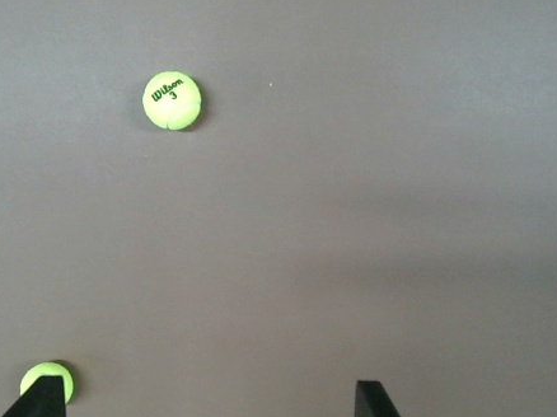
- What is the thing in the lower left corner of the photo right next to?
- It is right next to a black gripper finger, which partly covers it.
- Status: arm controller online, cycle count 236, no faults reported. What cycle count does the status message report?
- The status message reports a cycle count of 236.
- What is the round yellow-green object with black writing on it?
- A tennis ball
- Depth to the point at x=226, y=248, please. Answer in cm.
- 65.4 cm
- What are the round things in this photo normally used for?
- They are normally used for playing tennis.
